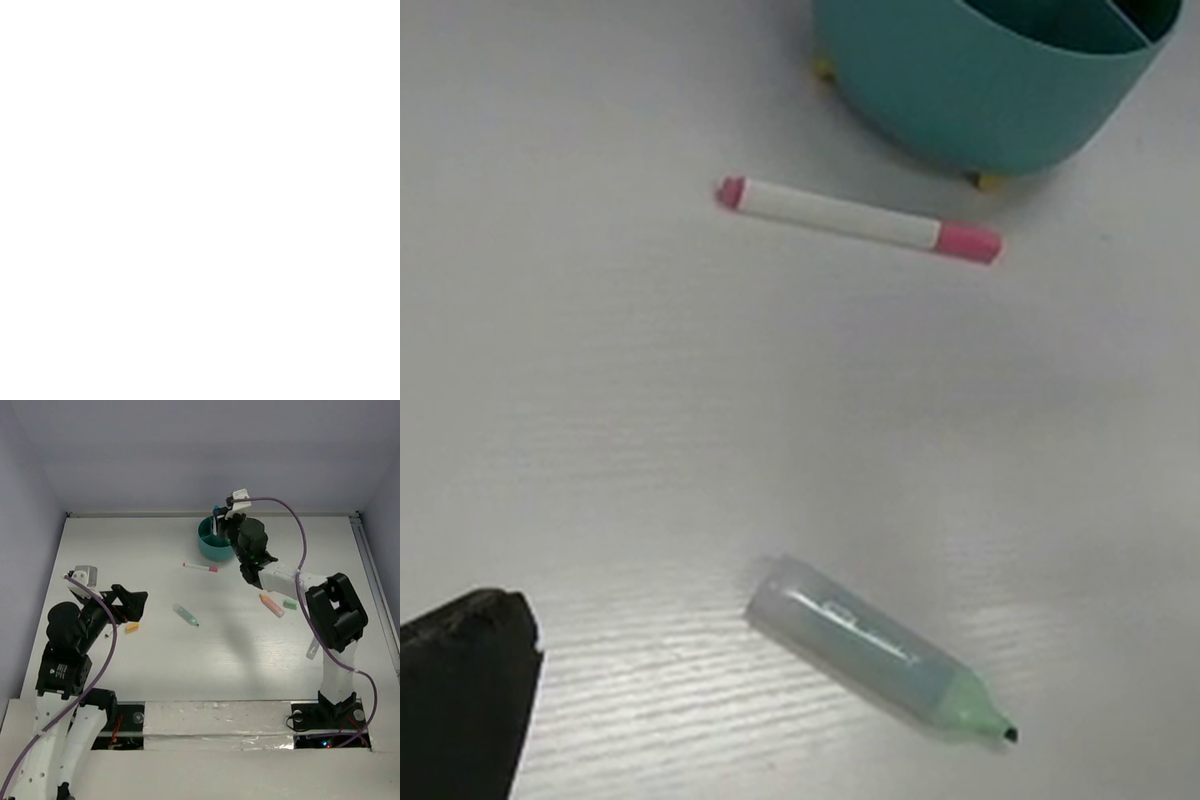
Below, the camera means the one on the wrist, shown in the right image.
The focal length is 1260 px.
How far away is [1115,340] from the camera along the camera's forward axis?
54.0 centimetres

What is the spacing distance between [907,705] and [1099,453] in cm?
14.9

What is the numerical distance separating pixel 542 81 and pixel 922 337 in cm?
17.9

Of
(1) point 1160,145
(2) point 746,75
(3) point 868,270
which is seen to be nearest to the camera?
(3) point 868,270

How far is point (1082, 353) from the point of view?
529 mm

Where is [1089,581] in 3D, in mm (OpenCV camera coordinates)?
(111, 69, 469)

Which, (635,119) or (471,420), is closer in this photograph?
(471,420)

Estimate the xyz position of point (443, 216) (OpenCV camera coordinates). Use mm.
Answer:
(-125, -64, 465)

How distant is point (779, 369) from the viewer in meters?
0.475

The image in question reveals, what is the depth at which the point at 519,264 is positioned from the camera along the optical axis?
0.464 meters

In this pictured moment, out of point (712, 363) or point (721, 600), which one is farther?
point (712, 363)

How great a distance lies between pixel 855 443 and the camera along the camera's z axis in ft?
1.536

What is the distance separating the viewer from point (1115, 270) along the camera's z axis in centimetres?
56.3

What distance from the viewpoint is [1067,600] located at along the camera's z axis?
18.15 inches

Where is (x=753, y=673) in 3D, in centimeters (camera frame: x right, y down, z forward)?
(-1.5, 8.9, 40.9)

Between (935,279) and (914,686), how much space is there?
0.184 m

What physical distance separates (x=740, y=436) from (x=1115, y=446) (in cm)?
16.0

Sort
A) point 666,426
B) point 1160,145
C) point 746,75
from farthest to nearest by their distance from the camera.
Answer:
1. point 1160,145
2. point 746,75
3. point 666,426

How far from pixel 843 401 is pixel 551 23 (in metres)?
0.198

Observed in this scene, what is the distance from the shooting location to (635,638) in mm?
404

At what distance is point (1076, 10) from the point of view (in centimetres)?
51.6

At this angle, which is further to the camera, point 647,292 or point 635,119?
point 635,119

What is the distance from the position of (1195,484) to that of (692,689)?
235mm
